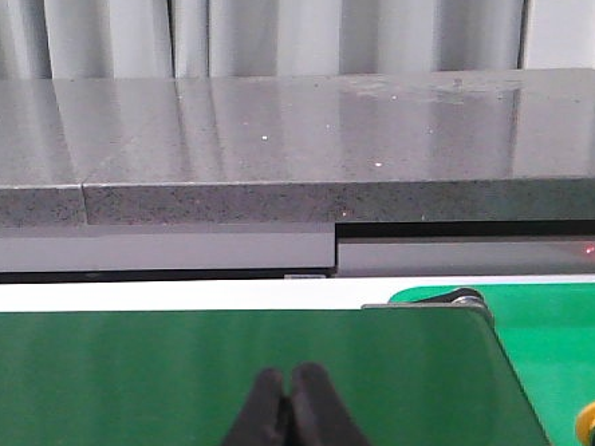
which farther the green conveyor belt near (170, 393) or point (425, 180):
point (425, 180)
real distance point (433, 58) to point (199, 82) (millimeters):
401
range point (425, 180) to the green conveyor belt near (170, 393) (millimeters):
318
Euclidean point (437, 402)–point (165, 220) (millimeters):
336
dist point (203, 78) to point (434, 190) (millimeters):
668
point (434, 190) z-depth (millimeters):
572
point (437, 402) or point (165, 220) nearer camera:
point (437, 402)
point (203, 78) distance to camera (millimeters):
1137
